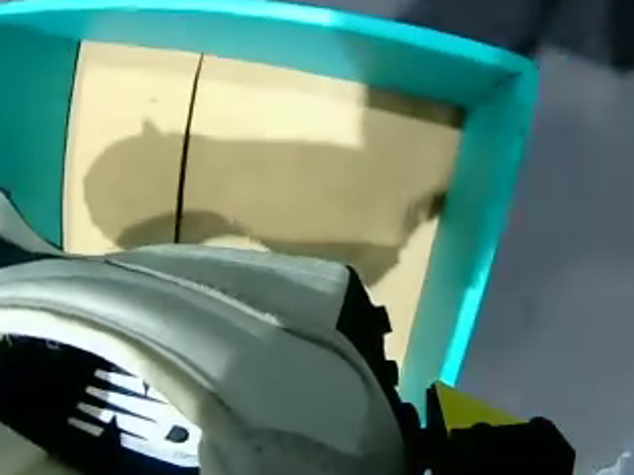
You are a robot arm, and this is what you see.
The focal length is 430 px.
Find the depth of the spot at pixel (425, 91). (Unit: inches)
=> 10.8
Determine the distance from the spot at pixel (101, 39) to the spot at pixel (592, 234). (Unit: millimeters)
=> 450
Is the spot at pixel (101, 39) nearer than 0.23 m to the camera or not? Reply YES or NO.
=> NO.
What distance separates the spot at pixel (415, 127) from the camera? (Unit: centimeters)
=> 30.0
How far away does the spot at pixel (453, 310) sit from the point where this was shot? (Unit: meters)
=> 0.205
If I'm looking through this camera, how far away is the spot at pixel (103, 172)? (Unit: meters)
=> 0.359
